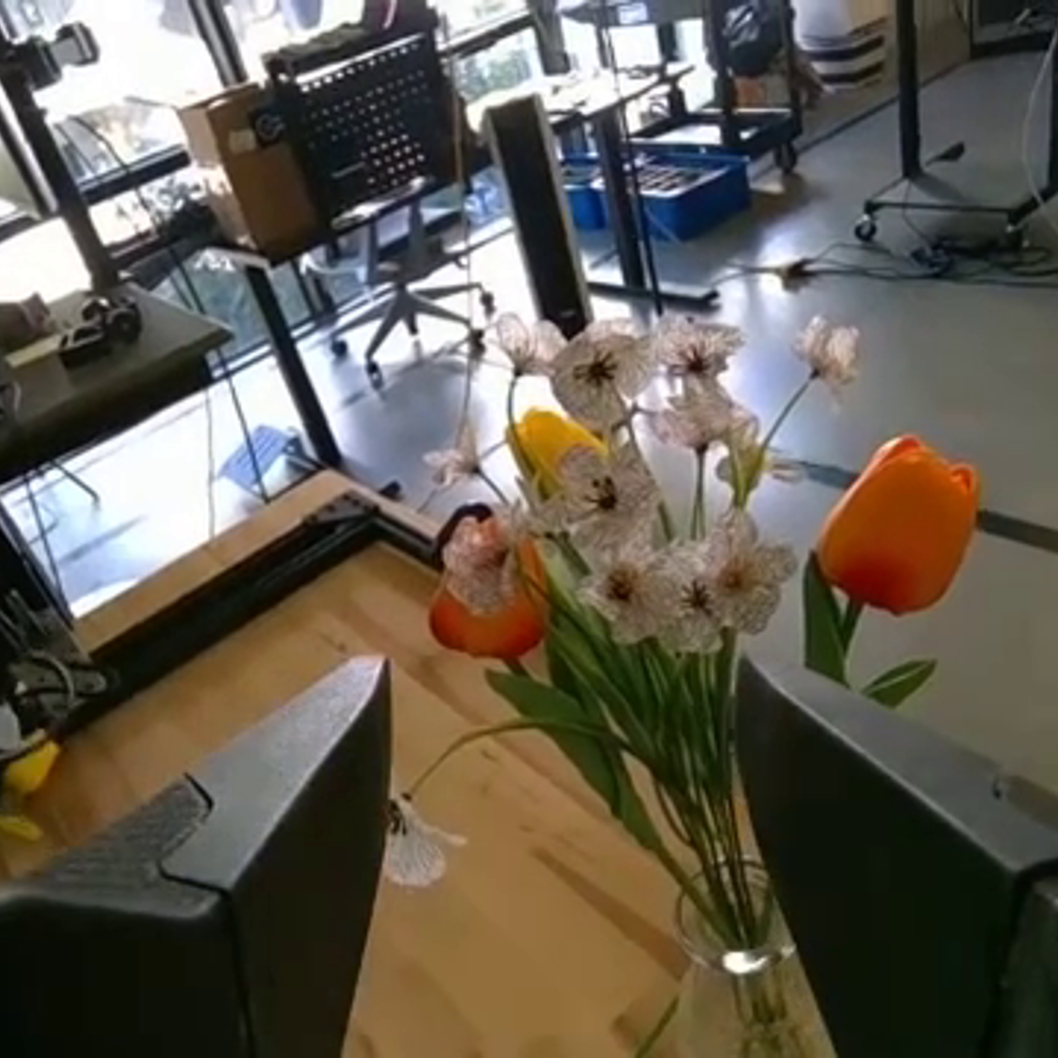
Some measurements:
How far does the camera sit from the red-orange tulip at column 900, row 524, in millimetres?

236 mm

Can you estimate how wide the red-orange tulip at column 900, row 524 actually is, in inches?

1.3 in

